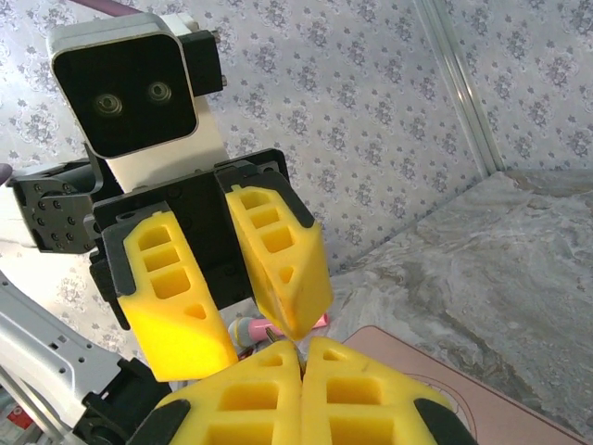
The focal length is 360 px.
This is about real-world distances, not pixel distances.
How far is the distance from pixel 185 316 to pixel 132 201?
0.070 m

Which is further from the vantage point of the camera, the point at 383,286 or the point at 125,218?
the point at 383,286

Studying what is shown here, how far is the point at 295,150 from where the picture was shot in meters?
0.717

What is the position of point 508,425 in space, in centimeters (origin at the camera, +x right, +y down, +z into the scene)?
(12.1, 11.7, 20.7)

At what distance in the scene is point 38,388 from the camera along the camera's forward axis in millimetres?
352

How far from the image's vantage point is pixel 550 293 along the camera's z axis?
0.396 metres

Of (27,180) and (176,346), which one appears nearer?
(176,346)

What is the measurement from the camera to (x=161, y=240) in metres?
0.134

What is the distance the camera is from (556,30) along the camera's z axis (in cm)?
55.9

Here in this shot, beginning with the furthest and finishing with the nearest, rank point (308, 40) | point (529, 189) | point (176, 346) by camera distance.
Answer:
point (308, 40), point (529, 189), point (176, 346)

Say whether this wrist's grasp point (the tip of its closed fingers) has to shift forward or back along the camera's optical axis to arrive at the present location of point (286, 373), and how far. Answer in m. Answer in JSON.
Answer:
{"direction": "back", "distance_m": 0.020}

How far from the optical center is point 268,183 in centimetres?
14.9

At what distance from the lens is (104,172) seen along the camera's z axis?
0.227 meters

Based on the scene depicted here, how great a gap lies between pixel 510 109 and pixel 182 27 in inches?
29.72

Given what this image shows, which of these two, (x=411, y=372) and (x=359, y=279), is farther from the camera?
(x=359, y=279)

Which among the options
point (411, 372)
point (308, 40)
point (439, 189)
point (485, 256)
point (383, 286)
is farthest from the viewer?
point (439, 189)

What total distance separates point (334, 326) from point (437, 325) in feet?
0.539

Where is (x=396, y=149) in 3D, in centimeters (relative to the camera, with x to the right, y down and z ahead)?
(21.0, -15.6, 77.1)

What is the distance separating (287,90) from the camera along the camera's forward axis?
69.8cm

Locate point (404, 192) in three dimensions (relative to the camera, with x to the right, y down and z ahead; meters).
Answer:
(0.233, -0.067, 0.789)

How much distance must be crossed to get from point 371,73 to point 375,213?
288mm

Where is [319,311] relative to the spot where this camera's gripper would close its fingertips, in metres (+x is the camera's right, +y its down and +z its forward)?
(0.006, -0.005, 0.030)

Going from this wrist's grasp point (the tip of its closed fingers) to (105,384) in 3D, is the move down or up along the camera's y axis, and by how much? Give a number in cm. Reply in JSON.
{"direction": "down", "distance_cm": 12.5}

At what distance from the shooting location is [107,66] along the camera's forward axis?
124 mm

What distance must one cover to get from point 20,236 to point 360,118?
62.3 cm

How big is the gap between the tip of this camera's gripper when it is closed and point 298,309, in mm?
17

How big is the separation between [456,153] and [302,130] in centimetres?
35.9
